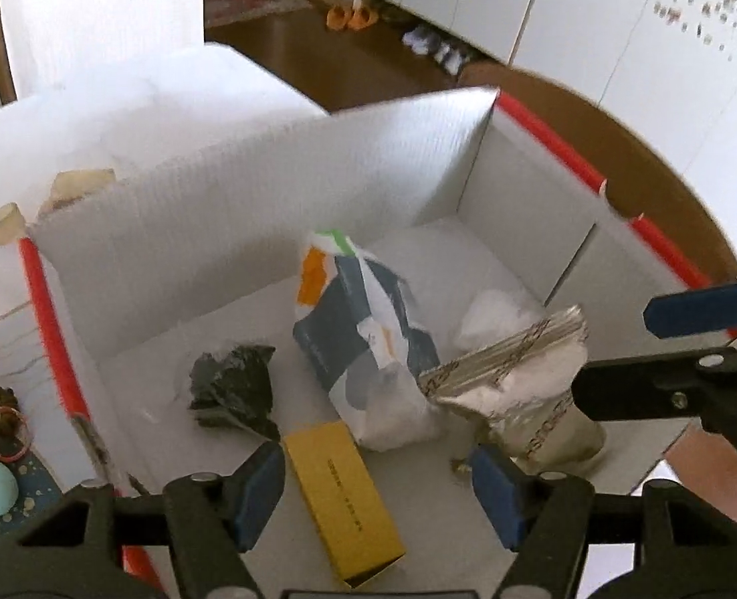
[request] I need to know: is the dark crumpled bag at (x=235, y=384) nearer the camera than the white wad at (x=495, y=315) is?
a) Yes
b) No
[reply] a
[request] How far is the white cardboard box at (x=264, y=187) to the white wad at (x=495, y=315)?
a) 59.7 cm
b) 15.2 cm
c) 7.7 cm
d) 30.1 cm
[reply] b
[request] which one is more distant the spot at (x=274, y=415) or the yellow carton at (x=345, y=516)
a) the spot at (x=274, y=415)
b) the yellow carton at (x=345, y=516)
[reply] a
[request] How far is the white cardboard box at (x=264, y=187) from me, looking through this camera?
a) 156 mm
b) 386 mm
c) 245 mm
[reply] c
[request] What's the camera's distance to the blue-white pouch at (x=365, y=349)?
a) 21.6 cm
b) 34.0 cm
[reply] a
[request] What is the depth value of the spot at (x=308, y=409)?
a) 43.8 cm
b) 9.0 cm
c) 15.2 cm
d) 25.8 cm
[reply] d
